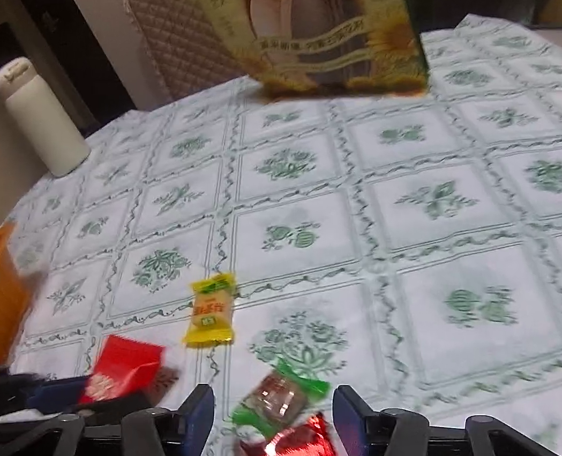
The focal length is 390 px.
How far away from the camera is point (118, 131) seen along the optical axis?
1.757 feet

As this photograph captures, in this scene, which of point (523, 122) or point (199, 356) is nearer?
point (199, 356)

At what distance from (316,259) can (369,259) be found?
33mm

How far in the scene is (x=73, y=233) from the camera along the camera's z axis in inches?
14.90

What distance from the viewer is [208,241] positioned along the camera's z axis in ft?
0.954

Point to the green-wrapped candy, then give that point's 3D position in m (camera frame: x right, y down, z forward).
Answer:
(278, 399), at (-0.001, 0.078, 0.173)

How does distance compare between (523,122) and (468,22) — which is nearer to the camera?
(523,122)

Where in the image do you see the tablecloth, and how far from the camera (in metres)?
(461,227), 0.230 metres

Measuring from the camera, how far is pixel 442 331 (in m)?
0.186

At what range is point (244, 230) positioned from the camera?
0.287 meters

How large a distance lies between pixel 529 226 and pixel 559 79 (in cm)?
23.7

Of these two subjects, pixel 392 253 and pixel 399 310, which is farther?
pixel 392 253

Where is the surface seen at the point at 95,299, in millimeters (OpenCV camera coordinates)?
(-147, 52, 290)

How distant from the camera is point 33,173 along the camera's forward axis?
228.5cm

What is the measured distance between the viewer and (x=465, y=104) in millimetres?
327

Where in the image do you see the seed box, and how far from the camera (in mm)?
[305, 7], 327 mm

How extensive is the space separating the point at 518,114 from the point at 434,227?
0.535 feet

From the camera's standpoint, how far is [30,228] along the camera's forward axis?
432mm

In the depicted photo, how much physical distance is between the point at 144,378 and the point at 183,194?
0.191m

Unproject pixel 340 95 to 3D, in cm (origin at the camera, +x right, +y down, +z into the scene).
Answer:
(6.1, -13.9, 39.7)
